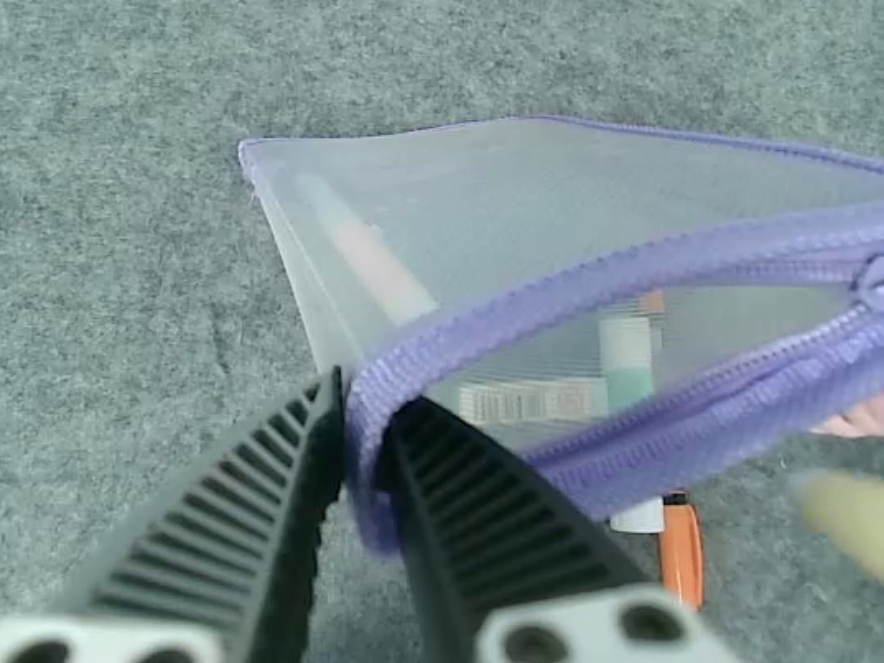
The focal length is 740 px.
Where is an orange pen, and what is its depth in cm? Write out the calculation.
Position in the image: (679, 542)
Edge pixels: (660, 550), (702, 550)
Span in the image = 702 − 660 = 42 px
Real span ≈ 1.6 cm
Distance from the camera = focal length × real span / span in the image = 740 × 1.6 / 42 = 28.2 cm
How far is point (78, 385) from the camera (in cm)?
27.5
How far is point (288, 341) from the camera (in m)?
0.29
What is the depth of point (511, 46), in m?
0.33
